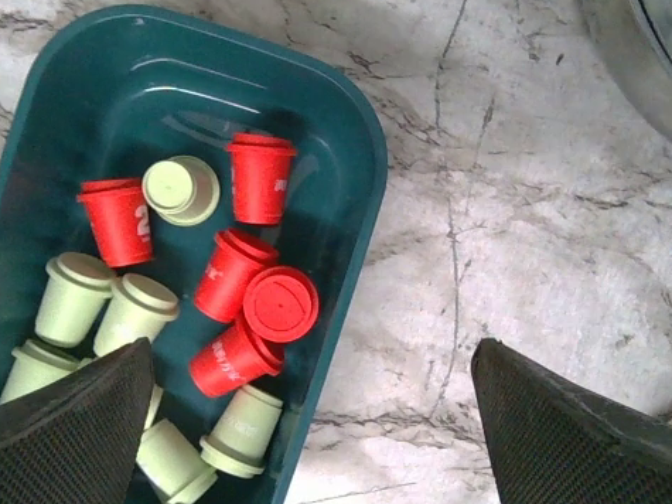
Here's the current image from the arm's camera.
Input: Now find how far the spot at (369, 292) is from the spot at (294, 245). Measure in m. Just the number.
Output: 0.049
Input: Which one is closer to the lens, the spot at (62, 494) or the spot at (89, 251), in this image?
Output: spot at (62, 494)
Input: The spot at (122, 147) is how far from the camera (m)? Just the number.
Output: 0.304
Input: Depth reading at the spot at (294, 245) (m)? Just the number.
Output: 0.307
